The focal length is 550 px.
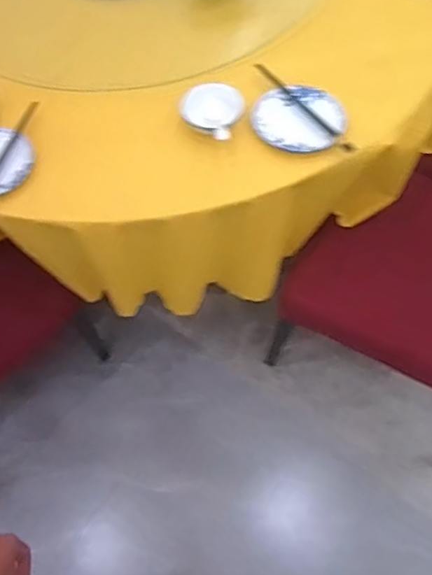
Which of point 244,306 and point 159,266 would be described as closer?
point 159,266

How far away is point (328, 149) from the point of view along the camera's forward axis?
974 mm

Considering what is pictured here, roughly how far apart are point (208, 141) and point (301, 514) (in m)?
0.989

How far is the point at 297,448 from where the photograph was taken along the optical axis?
60.89 inches

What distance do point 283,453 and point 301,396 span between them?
154 mm

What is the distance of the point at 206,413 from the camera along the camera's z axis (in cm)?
155.6

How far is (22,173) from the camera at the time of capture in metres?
0.962

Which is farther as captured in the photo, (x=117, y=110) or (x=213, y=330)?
(x=213, y=330)

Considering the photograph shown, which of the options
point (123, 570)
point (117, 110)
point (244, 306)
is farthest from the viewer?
point (244, 306)

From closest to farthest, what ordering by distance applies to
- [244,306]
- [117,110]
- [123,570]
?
[117,110] < [123,570] < [244,306]

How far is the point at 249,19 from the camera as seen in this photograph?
140.8 centimetres

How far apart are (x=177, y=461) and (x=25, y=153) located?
926 mm

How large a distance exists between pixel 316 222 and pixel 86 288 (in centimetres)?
49.8

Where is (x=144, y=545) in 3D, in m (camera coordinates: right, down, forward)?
(-0.185, 0.628, 1.450)

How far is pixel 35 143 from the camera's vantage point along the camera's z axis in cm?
96.7

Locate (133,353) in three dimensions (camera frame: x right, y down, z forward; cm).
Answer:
(-23.4, 17.8, 155.3)

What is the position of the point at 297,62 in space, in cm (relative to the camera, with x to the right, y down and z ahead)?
(16.1, -44.9, 108.3)

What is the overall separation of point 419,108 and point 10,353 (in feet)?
3.186

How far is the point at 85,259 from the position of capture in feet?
3.560

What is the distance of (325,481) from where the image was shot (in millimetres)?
1514

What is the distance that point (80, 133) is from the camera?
980mm

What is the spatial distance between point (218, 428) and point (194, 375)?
0.149m

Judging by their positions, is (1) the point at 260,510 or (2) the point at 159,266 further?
(1) the point at 260,510
